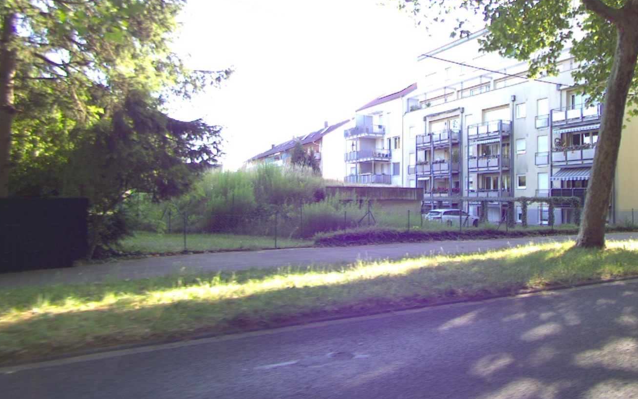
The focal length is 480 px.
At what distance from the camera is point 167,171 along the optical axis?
1339 cm

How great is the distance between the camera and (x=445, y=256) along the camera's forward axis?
9990 millimetres

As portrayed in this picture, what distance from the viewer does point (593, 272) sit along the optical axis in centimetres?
808

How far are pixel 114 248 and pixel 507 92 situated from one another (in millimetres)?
34278

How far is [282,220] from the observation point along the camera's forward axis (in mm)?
19297

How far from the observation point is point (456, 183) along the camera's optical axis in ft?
143

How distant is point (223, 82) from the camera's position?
51.6 feet

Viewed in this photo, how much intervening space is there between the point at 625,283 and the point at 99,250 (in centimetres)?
1165

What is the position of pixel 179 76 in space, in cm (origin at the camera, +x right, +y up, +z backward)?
(-436, 375, -1545)

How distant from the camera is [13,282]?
29.8 feet

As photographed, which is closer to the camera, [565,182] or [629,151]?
[629,151]

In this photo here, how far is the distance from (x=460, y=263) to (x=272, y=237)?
908cm

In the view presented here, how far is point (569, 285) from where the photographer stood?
731 centimetres

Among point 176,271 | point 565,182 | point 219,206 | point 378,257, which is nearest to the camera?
point 176,271

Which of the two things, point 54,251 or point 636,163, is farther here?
point 636,163

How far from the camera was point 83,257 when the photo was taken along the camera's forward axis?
475 inches

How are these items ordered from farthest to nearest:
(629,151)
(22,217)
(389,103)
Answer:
(389,103) → (629,151) → (22,217)

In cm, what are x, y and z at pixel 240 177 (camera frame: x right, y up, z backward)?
(-331, 91, -2062)

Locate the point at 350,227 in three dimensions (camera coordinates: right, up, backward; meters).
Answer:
(1.10, -0.90, -16.10)

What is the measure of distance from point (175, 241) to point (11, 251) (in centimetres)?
434

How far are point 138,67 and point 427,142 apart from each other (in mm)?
37163

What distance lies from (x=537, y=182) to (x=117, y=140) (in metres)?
32.4

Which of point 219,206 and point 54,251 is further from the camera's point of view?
point 219,206
